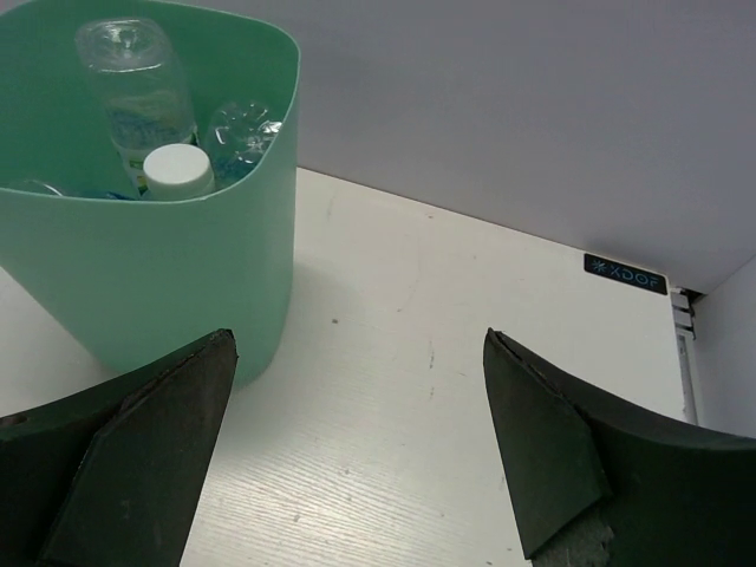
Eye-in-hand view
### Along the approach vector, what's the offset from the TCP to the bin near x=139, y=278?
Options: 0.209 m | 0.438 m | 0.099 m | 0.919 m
0.099 m

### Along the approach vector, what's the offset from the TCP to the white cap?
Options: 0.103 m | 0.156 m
0.156 m

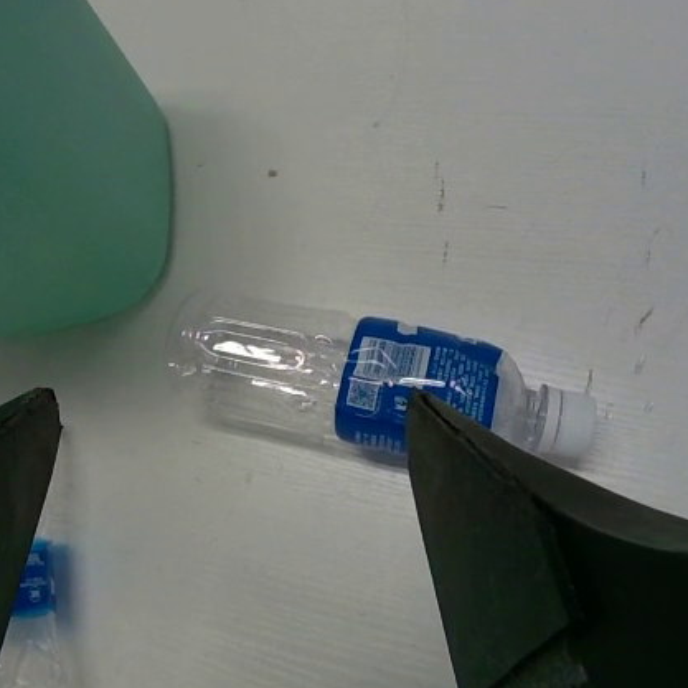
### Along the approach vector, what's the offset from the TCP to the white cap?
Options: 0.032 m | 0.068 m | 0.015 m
0.068 m

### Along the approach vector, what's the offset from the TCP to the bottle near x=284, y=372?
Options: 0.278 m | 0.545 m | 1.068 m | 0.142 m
0.142 m

